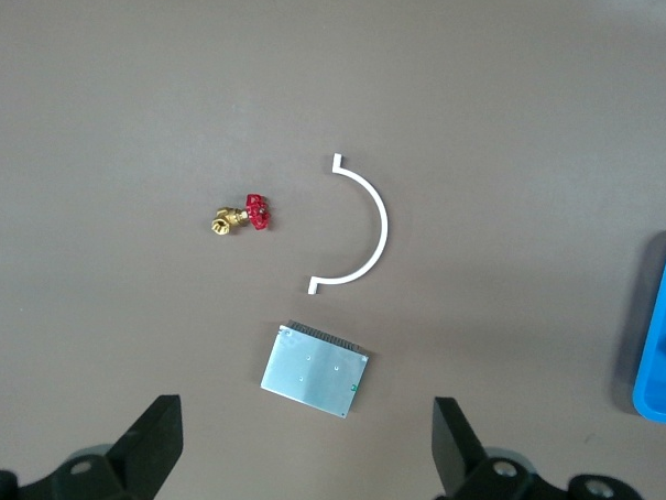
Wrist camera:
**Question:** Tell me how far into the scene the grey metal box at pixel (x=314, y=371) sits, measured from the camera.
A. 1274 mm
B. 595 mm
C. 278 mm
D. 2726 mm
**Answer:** B

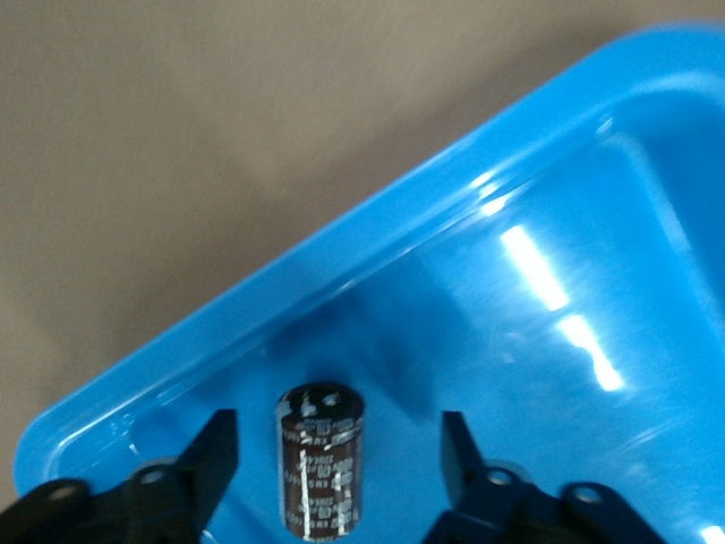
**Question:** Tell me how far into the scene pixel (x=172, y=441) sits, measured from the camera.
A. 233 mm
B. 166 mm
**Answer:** B

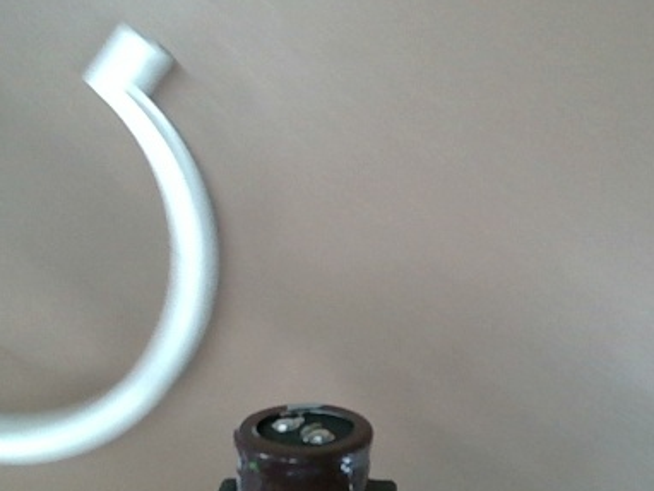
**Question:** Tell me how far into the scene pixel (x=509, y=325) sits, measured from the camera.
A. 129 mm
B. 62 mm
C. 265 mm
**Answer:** C

